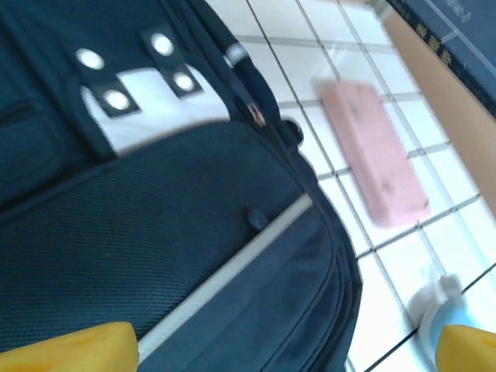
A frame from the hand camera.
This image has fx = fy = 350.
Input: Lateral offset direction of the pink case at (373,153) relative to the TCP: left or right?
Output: right
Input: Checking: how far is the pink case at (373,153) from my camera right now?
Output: ~426 mm
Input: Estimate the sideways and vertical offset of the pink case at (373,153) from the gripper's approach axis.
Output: right: 107 mm / down: 53 mm
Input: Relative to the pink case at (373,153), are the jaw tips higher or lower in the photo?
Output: lower
